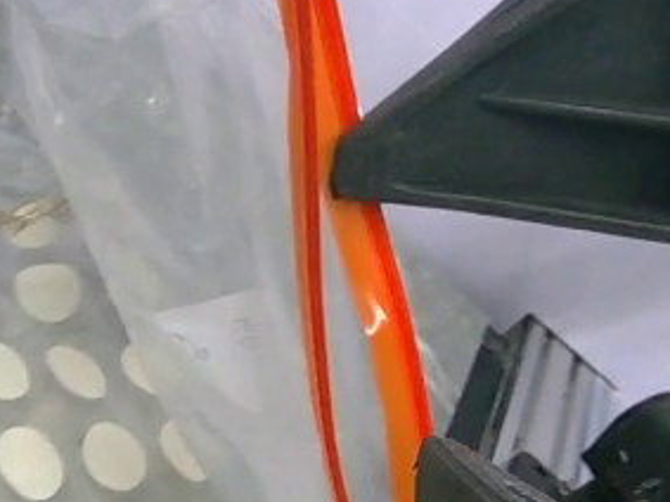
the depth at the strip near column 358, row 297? Depth: 21.6 centimeters.
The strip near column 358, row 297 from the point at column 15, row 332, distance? Best guess: 21.3 centimeters.
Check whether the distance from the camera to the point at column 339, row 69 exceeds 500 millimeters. nope
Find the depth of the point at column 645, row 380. Depth: 76.1 centimeters.
